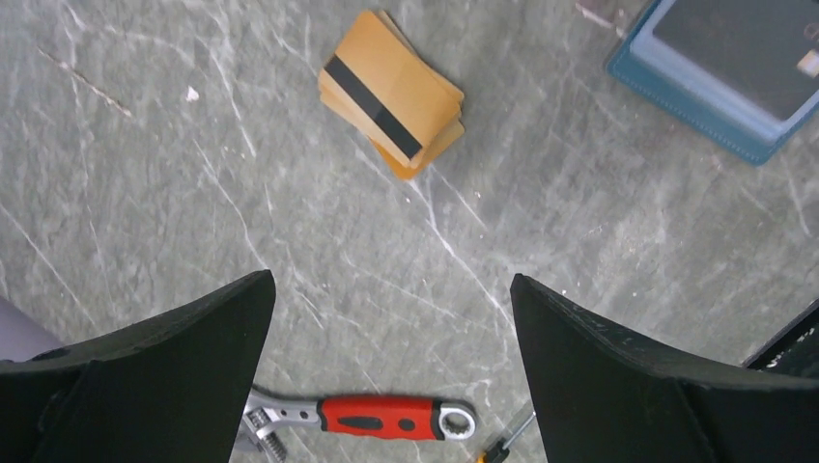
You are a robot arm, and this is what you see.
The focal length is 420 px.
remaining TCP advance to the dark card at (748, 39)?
The dark card at (748, 39) is 5 inches ahead.
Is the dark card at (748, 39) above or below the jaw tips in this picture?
In the picture, the dark card at (748, 39) is above the jaw tips.
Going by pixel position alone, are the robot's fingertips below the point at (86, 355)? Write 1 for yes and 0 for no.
0.
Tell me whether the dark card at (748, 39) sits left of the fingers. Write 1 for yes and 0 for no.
0
